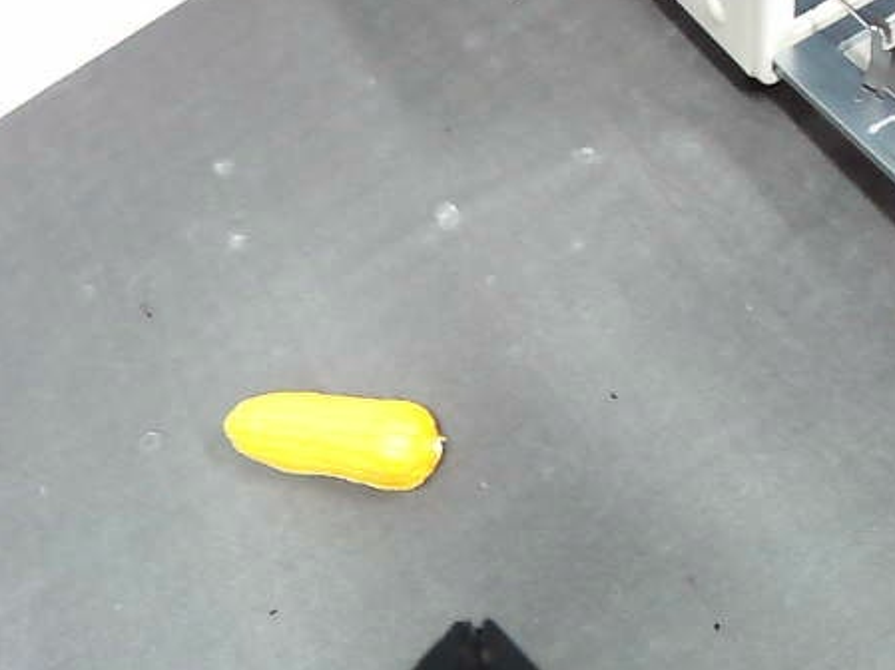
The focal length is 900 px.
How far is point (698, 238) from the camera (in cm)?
51.2
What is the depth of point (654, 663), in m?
0.42
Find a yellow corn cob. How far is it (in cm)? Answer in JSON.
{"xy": [333, 439], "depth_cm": 47.8}
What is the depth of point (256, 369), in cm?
56.1
